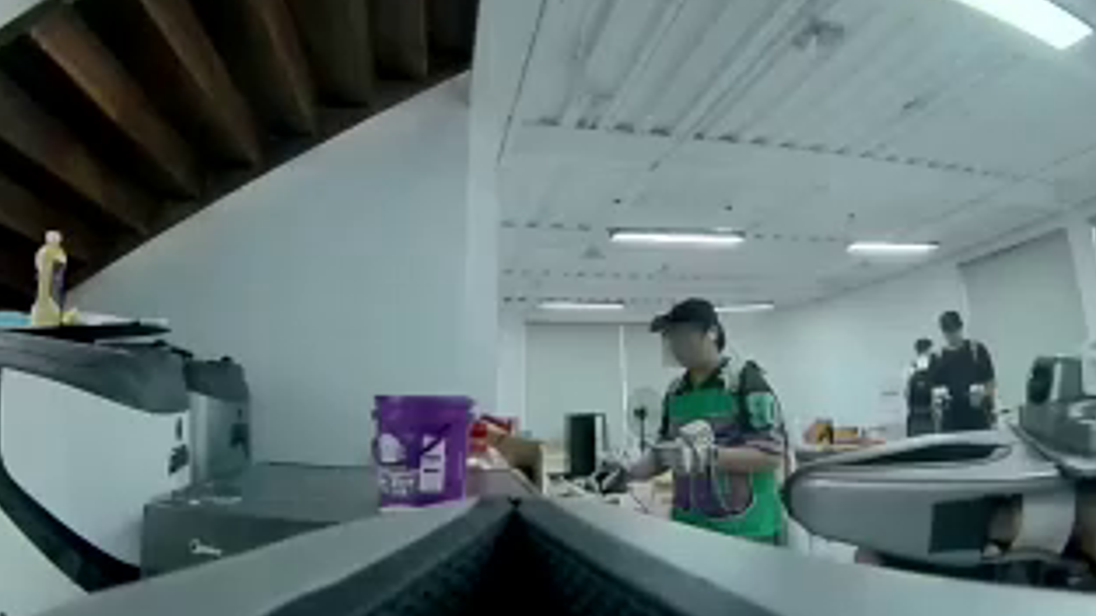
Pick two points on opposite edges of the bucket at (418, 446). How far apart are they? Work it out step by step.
Physical size ≈ 14.6 cm
Edge pixels: (372, 453), (467, 453)
Size in the image = 467 - 372 = 95 px
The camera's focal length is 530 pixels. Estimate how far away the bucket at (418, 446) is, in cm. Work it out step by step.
Depth = focal length × physical size / size in the image = 530 × 14.6 / 95 = 81.5 cm
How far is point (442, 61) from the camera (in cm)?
236.5
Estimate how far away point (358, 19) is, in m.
1.776
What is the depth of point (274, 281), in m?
2.019
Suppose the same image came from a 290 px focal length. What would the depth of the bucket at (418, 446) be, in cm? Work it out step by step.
Depth = focal length × physical size / size in the image = 290 × 14.6 / 95 = 44.6 cm
